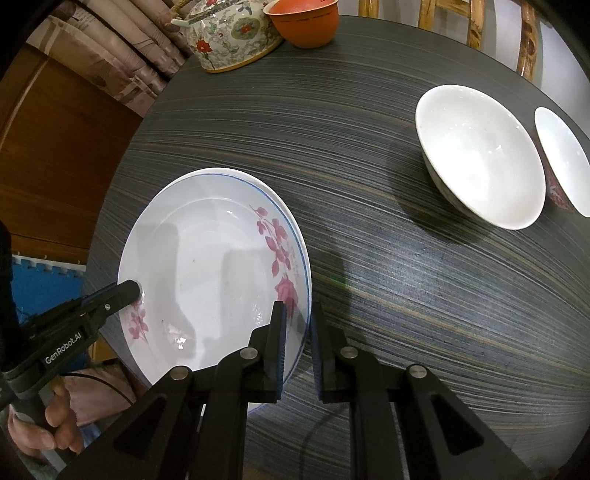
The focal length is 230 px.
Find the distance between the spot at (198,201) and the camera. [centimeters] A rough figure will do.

About 16 centimeters

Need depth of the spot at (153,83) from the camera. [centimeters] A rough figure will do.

About 45 centimeters

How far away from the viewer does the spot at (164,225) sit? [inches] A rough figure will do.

About 7 inches

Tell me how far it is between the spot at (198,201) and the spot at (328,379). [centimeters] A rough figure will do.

About 15 centimeters

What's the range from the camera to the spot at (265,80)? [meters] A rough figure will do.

About 0.21 meters

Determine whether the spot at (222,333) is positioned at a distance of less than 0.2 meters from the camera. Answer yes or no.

Yes

